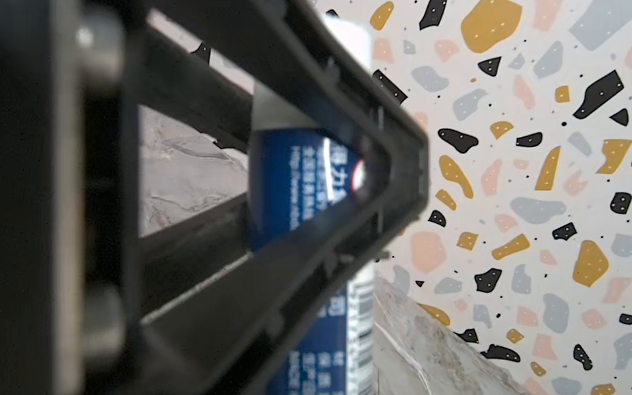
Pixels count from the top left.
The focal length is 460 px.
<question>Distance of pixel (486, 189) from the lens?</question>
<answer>61.3 centimeters.</answer>
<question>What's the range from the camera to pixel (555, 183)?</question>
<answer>58.8 centimeters.</answer>
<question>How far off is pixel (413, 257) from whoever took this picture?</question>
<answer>67.7 centimeters.</answer>
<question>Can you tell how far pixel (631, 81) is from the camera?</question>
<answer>52.7 centimeters.</answer>
